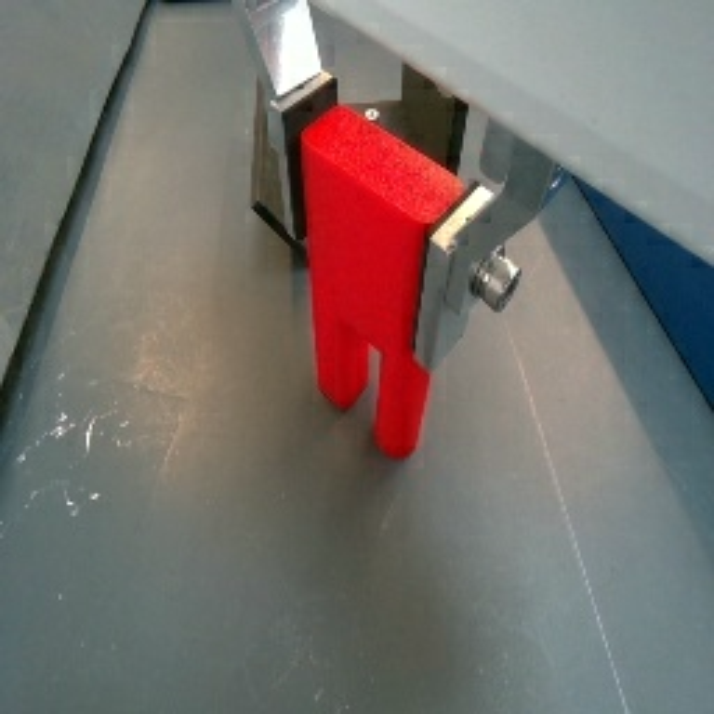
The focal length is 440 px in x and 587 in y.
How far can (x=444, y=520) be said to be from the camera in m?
0.181

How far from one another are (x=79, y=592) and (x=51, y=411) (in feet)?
0.241

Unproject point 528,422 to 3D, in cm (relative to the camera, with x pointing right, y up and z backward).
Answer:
(8.4, -2.3, -20.2)

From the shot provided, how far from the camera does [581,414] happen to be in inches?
8.02

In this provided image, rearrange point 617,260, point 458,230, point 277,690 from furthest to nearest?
point 617,260, point 277,690, point 458,230

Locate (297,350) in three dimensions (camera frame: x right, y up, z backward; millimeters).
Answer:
(-26, 3, -223)

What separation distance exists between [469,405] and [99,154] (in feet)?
0.932

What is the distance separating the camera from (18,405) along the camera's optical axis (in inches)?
8.24

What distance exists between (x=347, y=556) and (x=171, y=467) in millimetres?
84

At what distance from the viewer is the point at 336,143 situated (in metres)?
0.129

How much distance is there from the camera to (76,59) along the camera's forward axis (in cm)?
31.6

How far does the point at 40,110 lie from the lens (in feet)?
0.901

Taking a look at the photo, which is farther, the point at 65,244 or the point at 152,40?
the point at 152,40

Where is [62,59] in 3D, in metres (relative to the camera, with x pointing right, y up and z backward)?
(-0.202, 0.158, -0.305)

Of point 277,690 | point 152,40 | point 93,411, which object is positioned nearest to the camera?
point 277,690

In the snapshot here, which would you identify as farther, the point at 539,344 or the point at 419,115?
the point at 419,115

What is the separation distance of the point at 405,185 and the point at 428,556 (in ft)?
0.364

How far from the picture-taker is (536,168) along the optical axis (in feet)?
0.303

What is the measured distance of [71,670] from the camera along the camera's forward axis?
0.157 meters

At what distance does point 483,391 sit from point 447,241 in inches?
4.42

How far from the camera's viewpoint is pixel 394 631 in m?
0.161
